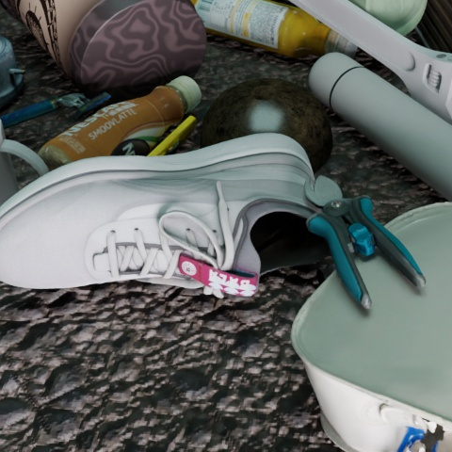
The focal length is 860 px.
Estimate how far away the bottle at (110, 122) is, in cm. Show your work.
Edge pixels: (43, 161), (202, 96)
Physical size ≈ 15.2 cm
Size in pixels = sqrt((202 - 43)^2 + (161 - 96)^2) = 172 px
Depth = focal length * physical size / size in pixels = 860 * 15.2 / 172 = 76.0 cm
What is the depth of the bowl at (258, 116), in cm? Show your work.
Edge pixels: (202, 119), (333, 147)
Physical size ≈ 12.0 cm
Size in pixels = sqrt((333 - 202)^2 + (147 - 119)^2) = 134 px
Depth = focal length * physical size / size in pixels = 860 * 12.0 / 134 = 77.0 cm
